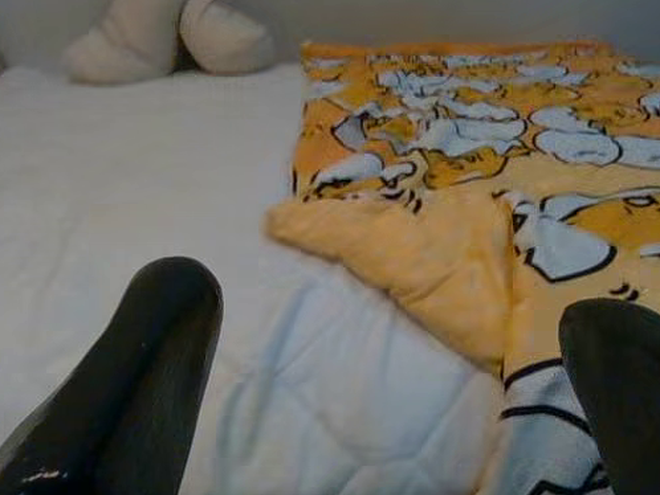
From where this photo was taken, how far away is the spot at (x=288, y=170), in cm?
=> Roughly 71.7 centimeters.
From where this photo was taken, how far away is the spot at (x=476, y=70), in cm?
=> Roughly 120.3 centimeters.
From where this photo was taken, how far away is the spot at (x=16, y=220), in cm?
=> Roughly 63.0 centimeters.
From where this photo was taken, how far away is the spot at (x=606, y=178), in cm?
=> Roughly 62.5 centimeters.
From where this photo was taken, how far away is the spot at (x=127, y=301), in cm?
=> Roughly 8.7 centimeters.
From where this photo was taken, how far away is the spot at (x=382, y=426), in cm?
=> Roughly 35.7 centimeters.
